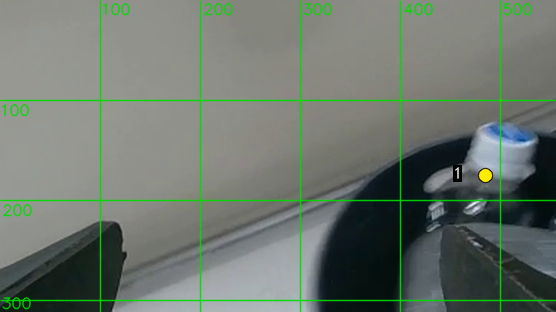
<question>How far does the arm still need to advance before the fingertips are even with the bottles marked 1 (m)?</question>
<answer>about 0.112m</answer>
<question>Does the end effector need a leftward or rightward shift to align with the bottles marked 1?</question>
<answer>right</answer>
